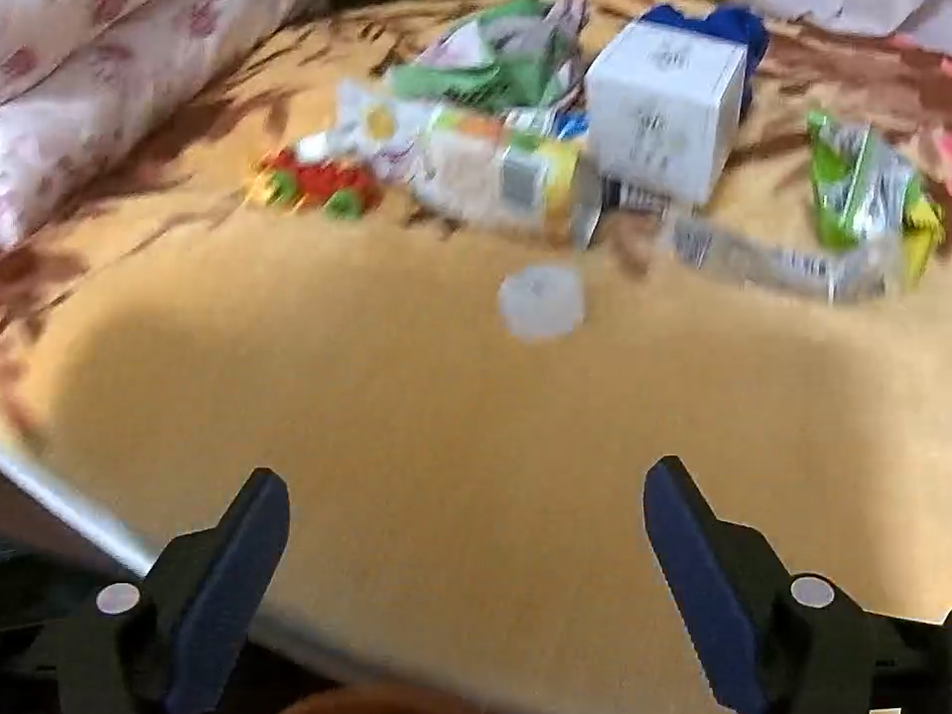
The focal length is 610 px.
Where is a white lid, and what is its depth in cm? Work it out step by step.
Position in the image: (542, 303)
Edges: (497, 307), (585, 296)
Apparent span = sqrt((585 - 497)**2 + (307 - 296)**2) = 89 px
Physical span ~ 3.4 cm
Distance from the camera = focal length * physical span / apparent span = 610 * 3.4 / 89 = 23.3 cm
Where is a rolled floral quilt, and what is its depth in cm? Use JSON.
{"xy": [46, 50], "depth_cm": 35.6}
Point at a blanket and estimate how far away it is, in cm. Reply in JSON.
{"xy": [562, 427], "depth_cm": 19.0}
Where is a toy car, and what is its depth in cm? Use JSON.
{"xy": [319, 184], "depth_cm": 33.4}
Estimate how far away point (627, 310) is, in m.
0.228
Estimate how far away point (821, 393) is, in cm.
18.1
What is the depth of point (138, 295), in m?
0.279
